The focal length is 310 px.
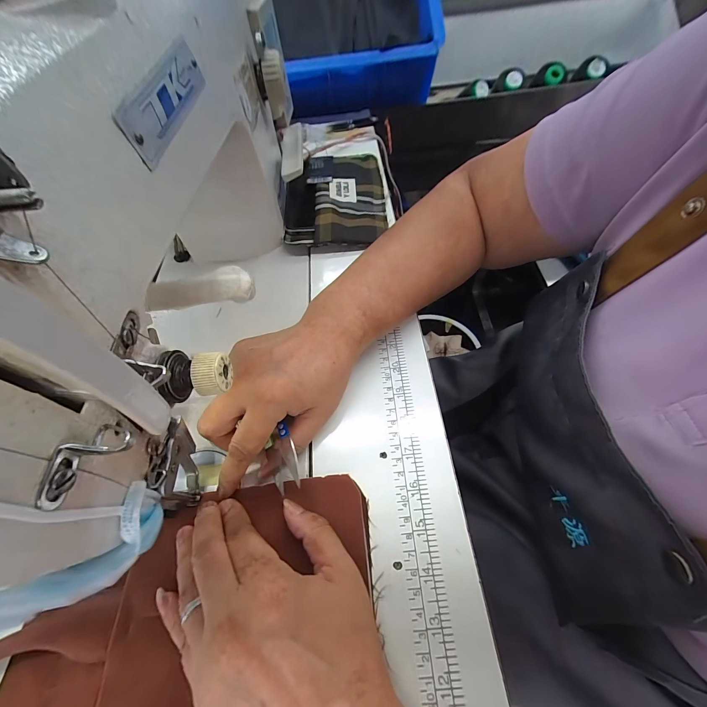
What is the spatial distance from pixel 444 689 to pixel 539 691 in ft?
0.465

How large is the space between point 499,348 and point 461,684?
372mm

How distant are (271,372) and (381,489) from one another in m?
0.116

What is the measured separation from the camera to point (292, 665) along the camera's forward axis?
0.460ft

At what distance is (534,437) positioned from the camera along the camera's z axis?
253 mm

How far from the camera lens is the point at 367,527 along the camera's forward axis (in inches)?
8.32

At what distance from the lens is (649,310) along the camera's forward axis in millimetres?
187

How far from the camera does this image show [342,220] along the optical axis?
365 millimetres

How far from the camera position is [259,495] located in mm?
227

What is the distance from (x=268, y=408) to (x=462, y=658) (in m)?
0.184

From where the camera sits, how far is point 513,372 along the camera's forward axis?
341 millimetres

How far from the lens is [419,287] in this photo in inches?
10.62

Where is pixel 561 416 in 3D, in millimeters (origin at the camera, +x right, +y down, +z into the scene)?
(144, 43, 213)

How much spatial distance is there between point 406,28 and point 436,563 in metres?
0.901

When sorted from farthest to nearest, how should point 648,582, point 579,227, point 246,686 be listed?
point 579,227 > point 648,582 > point 246,686

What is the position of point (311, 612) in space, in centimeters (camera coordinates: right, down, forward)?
(-2.1, 13.0, 15.5)

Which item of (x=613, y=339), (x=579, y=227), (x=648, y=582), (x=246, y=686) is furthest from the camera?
(x=579, y=227)

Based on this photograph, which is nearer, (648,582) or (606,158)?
(648,582)

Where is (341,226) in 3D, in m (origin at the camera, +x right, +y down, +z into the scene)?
(-0.013, -0.148, 0.359)

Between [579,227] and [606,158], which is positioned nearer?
[606,158]

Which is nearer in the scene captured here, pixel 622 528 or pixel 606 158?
pixel 622 528

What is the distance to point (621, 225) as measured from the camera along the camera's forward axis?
21.7 cm

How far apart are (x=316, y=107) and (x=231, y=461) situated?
609 mm
